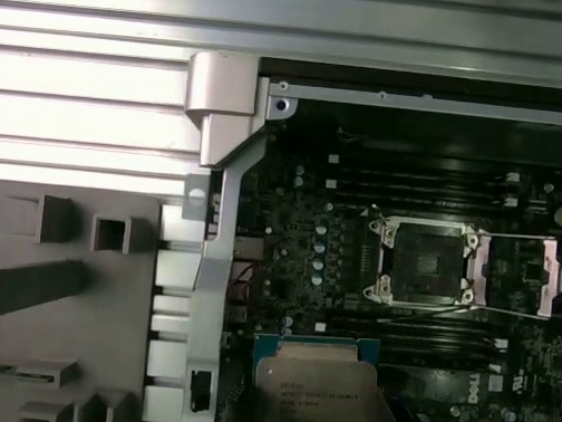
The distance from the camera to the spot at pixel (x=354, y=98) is 22cm.
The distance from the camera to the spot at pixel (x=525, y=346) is 36cm.
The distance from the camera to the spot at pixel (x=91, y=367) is 38cm.
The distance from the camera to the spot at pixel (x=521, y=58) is 40cm.
